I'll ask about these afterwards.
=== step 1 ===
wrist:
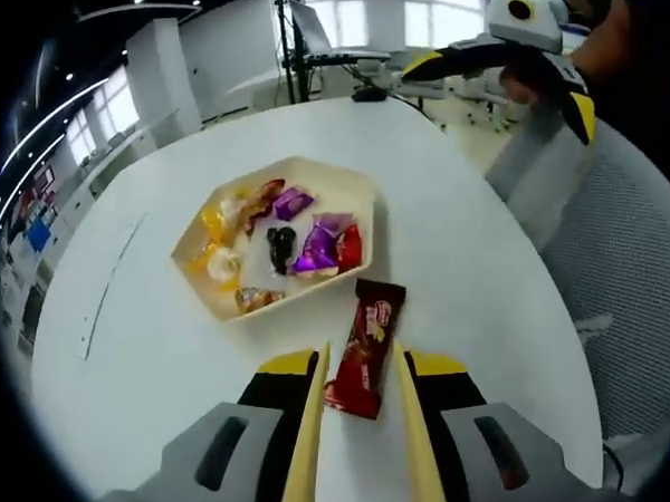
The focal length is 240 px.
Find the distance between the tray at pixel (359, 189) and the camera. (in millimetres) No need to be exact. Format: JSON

{"value_mm": 245}

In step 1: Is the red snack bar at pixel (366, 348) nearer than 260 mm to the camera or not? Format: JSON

{"value": true}

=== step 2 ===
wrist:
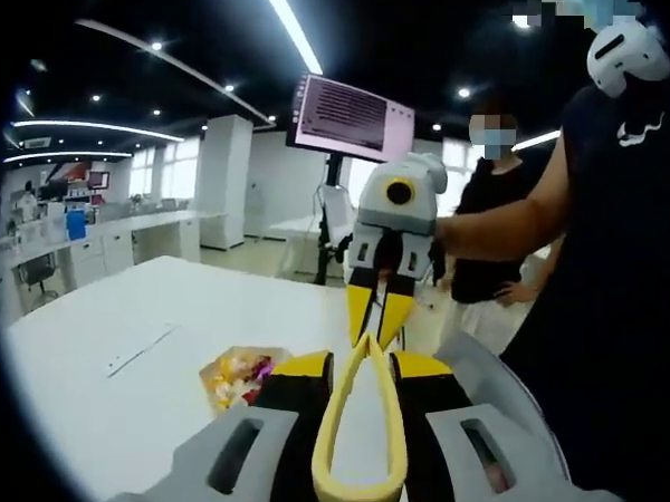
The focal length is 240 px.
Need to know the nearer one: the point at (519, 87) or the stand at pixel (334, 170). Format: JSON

{"value": "stand at pixel (334, 170)"}

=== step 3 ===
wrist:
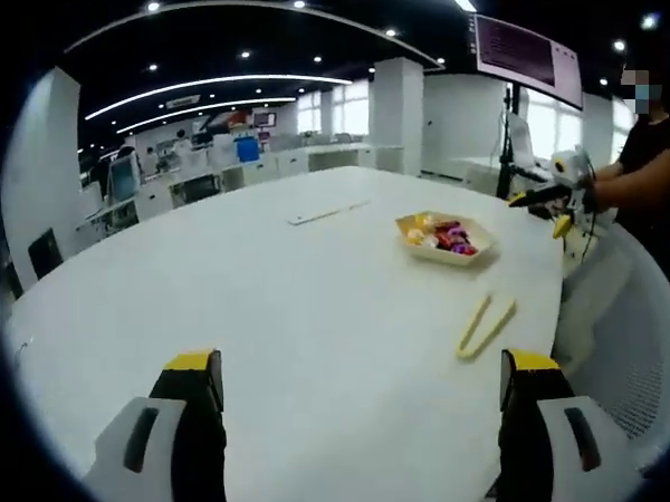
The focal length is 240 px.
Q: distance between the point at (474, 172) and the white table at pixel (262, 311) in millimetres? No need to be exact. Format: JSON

{"value_mm": 2498}

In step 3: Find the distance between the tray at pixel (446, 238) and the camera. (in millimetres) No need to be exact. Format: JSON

{"value_mm": 411}

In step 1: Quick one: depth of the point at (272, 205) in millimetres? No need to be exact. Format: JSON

{"value_mm": 235}

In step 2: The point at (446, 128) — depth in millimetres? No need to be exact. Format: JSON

{"value_mm": 3907}

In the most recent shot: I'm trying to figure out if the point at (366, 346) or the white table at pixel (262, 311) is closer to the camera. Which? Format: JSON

{"value": "point at (366, 346)"}

